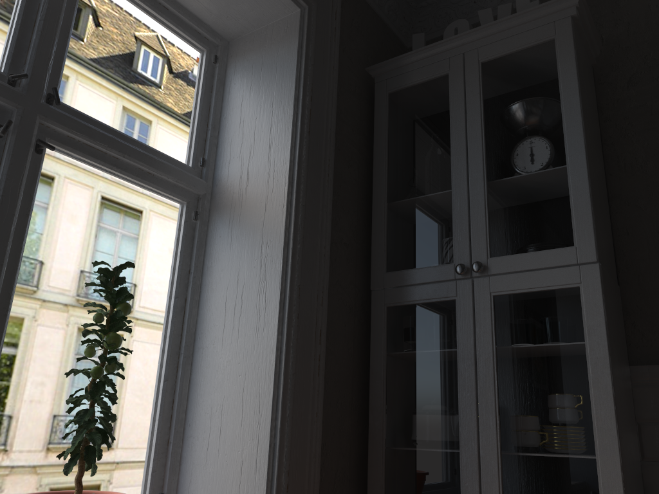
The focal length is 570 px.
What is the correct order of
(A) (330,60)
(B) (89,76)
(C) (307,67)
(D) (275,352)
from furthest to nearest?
1. (B) (89,76)
2. (A) (330,60)
3. (C) (307,67)
4. (D) (275,352)

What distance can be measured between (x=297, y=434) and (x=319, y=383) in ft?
0.61

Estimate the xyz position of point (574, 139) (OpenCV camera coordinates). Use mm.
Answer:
(718, -351, 1858)

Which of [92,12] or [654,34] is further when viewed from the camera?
[92,12]

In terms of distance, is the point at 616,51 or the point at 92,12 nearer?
the point at 616,51

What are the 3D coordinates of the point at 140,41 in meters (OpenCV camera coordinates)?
(-2.43, -2.34, 6.49)

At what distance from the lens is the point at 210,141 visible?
2145 millimetres

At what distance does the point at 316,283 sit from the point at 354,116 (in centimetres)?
80

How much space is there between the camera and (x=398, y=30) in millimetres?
2817

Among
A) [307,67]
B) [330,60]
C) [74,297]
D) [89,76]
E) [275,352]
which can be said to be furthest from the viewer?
[89,76]

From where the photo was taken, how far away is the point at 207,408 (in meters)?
1.81

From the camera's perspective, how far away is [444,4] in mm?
2772

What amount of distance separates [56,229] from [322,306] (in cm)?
436

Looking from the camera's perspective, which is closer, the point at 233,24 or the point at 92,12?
the point at 233,24

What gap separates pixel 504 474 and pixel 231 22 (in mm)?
1864

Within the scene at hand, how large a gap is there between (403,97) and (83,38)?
16.1 ft

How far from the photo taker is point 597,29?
2.36 meters

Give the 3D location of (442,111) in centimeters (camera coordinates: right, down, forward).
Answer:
(34, -52, 219)

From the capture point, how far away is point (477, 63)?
215 centimetres

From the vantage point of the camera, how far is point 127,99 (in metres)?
6.23

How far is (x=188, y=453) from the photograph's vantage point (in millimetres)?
1807

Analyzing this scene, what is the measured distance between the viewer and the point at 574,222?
5.85 feet

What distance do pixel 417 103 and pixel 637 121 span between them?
0.83 metres
